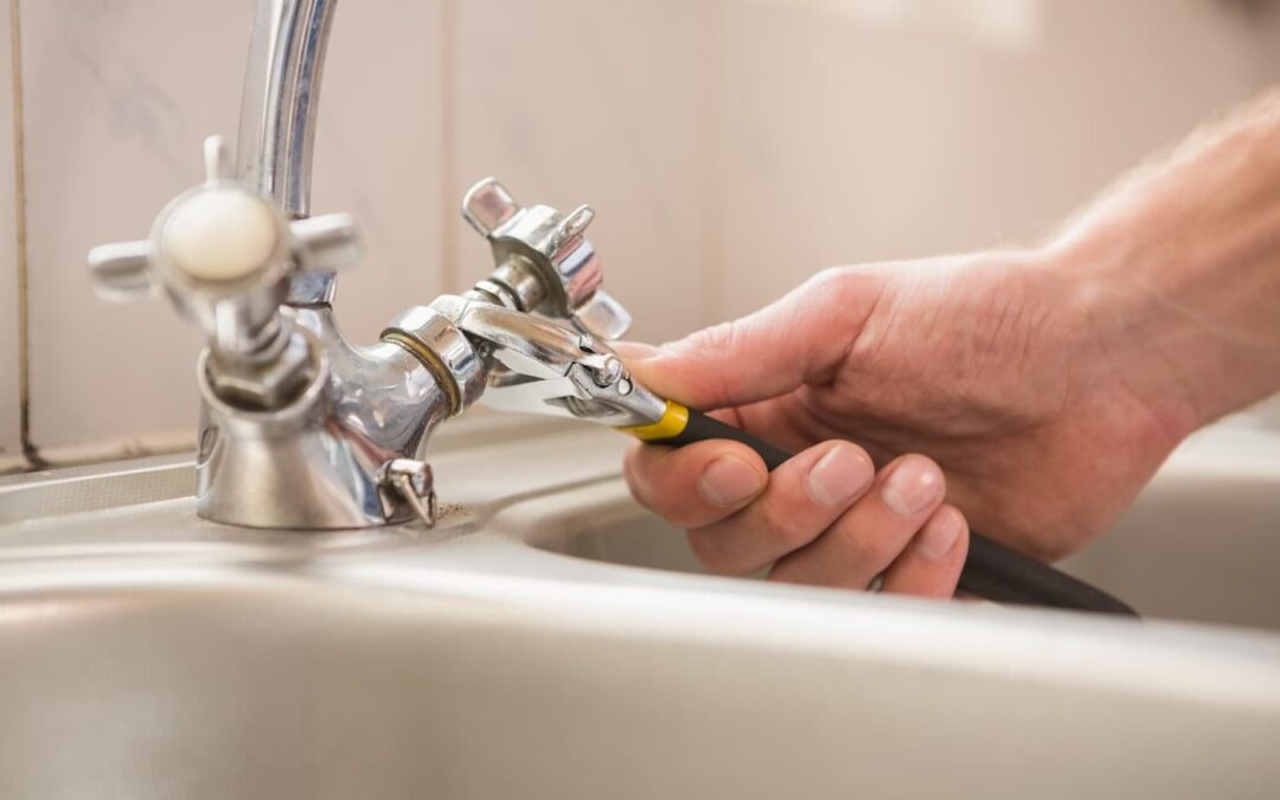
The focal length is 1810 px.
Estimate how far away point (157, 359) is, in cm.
57.2
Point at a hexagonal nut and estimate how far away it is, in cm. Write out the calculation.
Position in the image: (266, 377)
Edges: (212, 389), (315, 364)
Apparent size = √((315 − 212)² + (389 − 364)²) = 106 px
True size ≈ 2.5 cm
Depth = focal length × true size ÷ apparent size = 1810 × 2.5 ÷ 106 = 42.7 cm
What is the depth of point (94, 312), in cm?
54.9
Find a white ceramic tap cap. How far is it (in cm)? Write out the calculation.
Position in the image: (221, 235)
Edges: (162, 242), (275, 228)
Apparent size = √((275 − 162)² + (242 − 228)²) = 114 px
True size ≈ 2.4 cm
Depth = focal length × true size ÷ apparent size = 1810 × 2.4 ÷ 114 = 38.1 cm
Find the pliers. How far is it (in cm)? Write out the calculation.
Position in the image: (660, 420)
Edges: (461, 328), (1132, 614)
Apparent size = √((1132 − 461)² + (614 − 328)²) = 729 px
True size ≈ 20.0 cm
Depth = focal length × true size ÷ apparent size = 1810 × 20.0 ÷ 729 = 49.7 cm
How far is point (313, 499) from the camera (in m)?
0.450
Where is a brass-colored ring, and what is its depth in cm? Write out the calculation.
Position in the image: (429, 365)
Edges: (394, 328), (461, 410)
Apparent size = √((461 − 394)² + (410 − 328)²) = 106 px
True size ≈ 2.8 cm
Depth = focal length × true size ÷ apparent size = 1810 × 2.8 ÷ 106 = 47.8 cm
